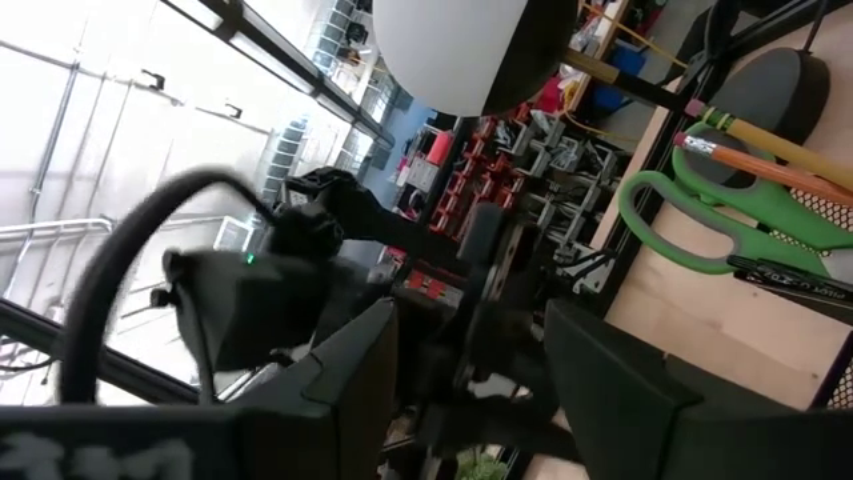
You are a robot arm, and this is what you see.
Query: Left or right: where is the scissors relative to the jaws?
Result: Right
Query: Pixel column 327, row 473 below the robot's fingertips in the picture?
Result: Yes
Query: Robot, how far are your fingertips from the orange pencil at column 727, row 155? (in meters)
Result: Around 0.174 metres
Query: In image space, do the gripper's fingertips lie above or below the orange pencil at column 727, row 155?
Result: Below
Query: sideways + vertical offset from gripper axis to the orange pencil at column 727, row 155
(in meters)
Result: Right by 0.132 metres, then up by 0.023 metres
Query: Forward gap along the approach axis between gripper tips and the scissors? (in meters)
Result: Around 0.098 metres
